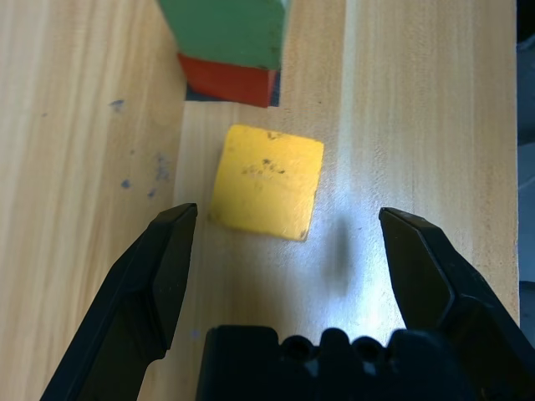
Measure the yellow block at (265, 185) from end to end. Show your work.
Actual span ≈ 3.9 cm
Endpoints: (257, 231), (276, 132)
Span in pixels = √((276 − 257)² + (231 − 132)²) = 101 px
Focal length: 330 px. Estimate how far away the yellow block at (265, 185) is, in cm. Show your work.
Distance = focal length × actual span ÷ span in pixels = 330 × 3.9 ÷ 101 = 12.7 cm
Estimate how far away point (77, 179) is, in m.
0.17
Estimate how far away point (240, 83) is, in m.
0.15
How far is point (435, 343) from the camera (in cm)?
6.3
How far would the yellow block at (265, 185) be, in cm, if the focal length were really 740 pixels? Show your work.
Distance = focal length × actual span ÷ span in pixels = 740 × 3.9 ÷ 101 = 28.6 cm
